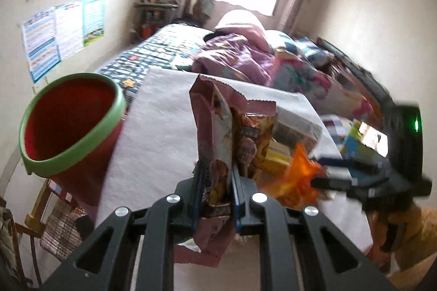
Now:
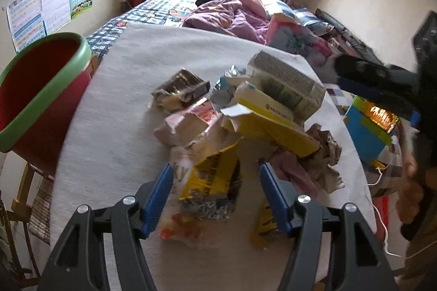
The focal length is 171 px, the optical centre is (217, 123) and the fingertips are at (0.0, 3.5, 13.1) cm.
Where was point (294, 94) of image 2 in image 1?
[297, 133]
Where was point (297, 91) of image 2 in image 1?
[299, 130]
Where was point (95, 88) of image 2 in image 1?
[129, 130]
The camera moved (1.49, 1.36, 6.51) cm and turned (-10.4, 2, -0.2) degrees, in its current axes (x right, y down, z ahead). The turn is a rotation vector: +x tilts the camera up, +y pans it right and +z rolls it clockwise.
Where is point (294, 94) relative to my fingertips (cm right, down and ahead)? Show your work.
Match in image 1: (297, 133)
Lens distortion: too large to triangulate
Estimated depth ≈ 20.1 cm
Right of the camera ≈ 9.9 cm
Down from the camera ≈ -3.7 cm
Offset = (right, down, depth) − fingertips = (9.9, -3.7, 20.1) − (0.0, 3.5, 13.1) = (9.9, -7.2, 7.0) cm
Would closing now pinch that exact spot? no
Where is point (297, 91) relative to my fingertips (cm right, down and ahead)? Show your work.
Match in image 1: (299, 130)
Lens distortion: too large to triangulate
Estimated depth ≈ 19.7 cm
Right of the camera ≈ 10.2 cm
Down from the camera ≈ -4.1 cm
Offset = (right, down, depth) − fingertips = (10.2, -4.1, 19.7) − (0.0, 3.5, 13.1) = (10.2, -7.6, 6.6) cm
Would closing now pinch that exact spot? no
